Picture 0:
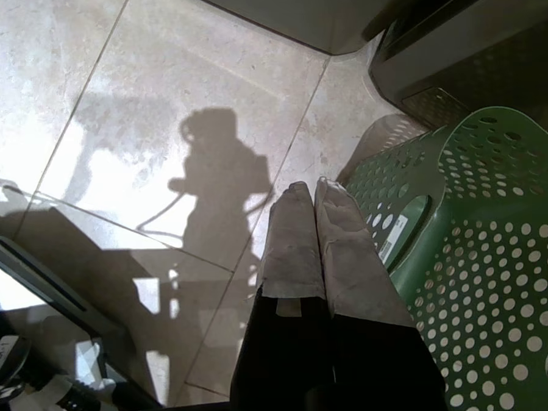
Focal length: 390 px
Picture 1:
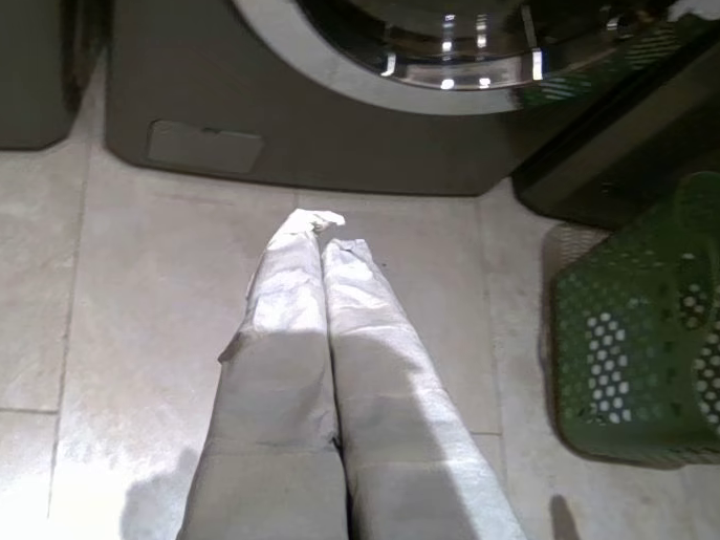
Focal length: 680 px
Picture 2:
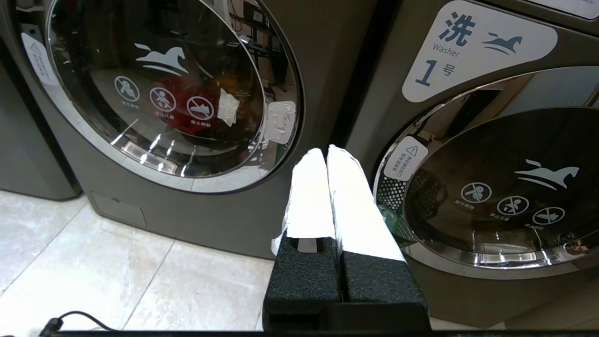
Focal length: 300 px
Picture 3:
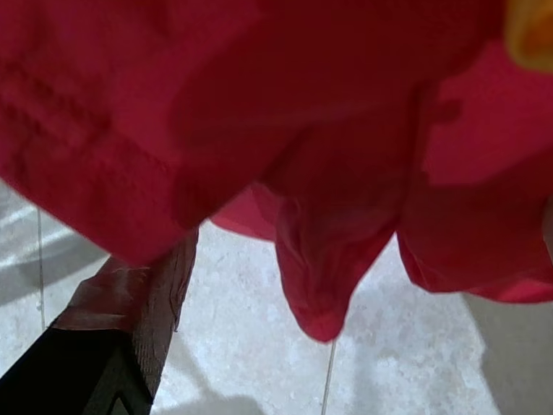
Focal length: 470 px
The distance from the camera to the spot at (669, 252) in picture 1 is 38.9 inches.
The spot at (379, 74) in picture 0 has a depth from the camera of 25.9 inches.
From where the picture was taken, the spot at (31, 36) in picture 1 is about 30.3 inches away.
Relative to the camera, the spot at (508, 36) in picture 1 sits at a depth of 33.6 inches.
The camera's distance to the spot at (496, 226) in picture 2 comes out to 24.3 inches.
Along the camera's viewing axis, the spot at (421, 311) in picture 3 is 19.4 inches out.
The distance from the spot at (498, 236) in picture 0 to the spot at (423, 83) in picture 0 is 10.8 inches.
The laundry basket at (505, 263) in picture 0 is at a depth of 23.2 inches.
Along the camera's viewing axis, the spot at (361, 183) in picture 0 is 23.8 inches out.
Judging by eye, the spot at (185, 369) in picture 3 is 21.9 inches from the camera.
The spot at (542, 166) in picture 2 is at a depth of 20.0 inches.
